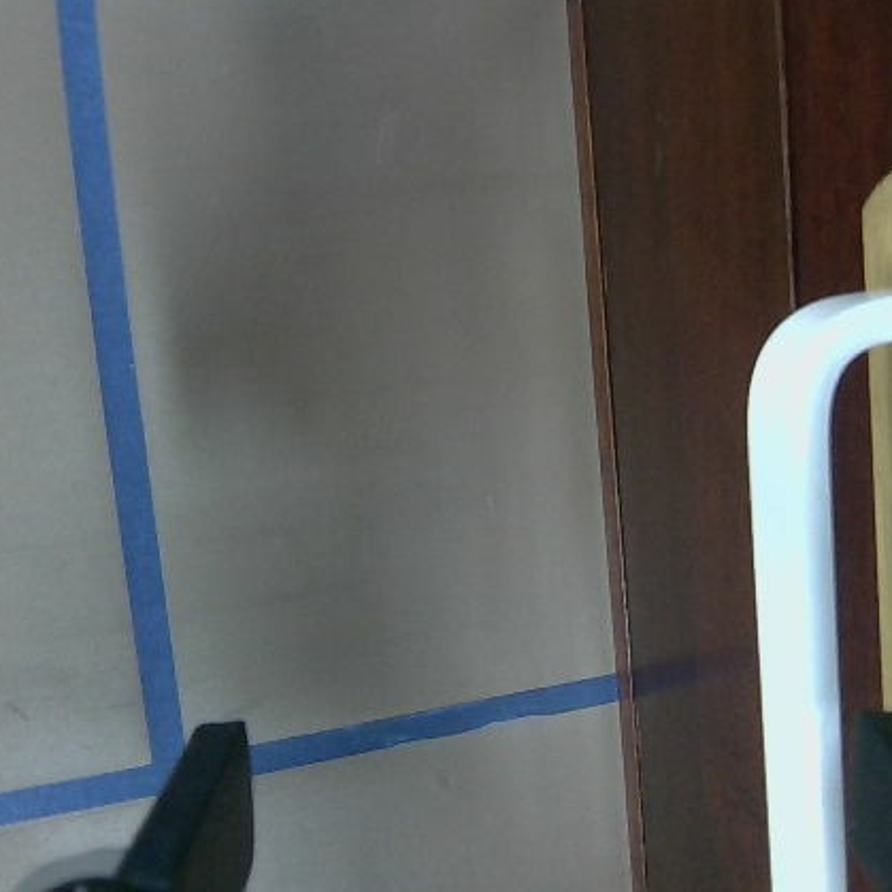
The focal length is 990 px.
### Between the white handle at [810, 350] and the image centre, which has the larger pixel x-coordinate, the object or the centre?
the object

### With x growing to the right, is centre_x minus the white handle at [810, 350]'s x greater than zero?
no

